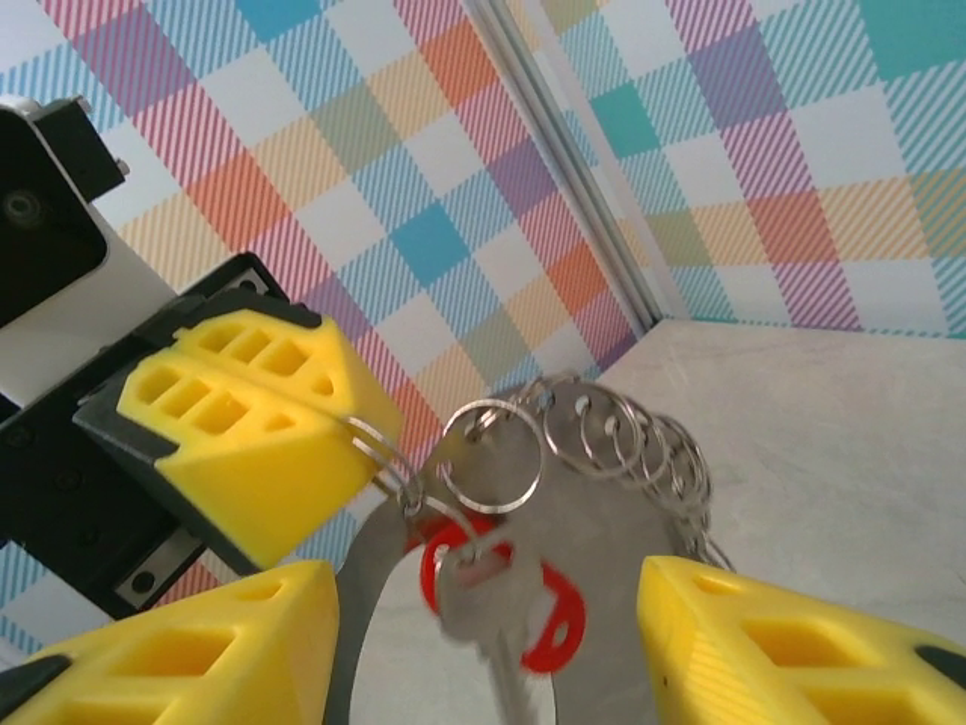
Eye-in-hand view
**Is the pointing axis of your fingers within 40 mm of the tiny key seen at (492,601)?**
yes

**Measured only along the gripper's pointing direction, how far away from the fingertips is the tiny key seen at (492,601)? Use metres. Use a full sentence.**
Looking down the gripper's axis, the fingertips are behind the tiny key seen at (492,601) by 0.021 m.

